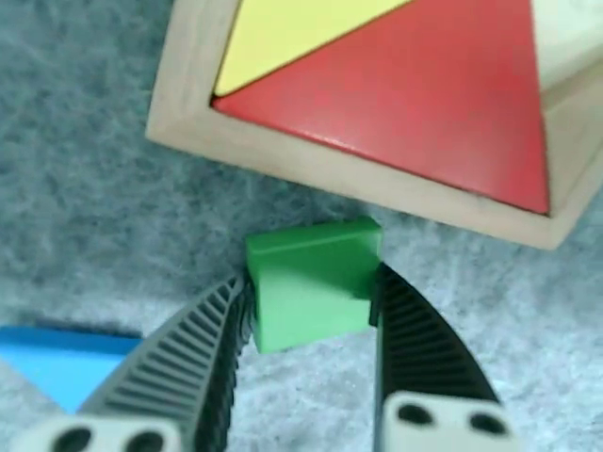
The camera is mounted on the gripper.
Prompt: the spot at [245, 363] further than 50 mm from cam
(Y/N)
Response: Y

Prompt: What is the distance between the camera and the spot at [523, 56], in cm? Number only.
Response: 9.3

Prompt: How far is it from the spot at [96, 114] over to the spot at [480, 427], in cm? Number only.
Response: 8.9

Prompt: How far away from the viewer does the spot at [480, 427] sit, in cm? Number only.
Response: 7.2

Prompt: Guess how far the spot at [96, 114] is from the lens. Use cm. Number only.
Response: 8.3

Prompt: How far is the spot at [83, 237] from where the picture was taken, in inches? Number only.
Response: 3.7

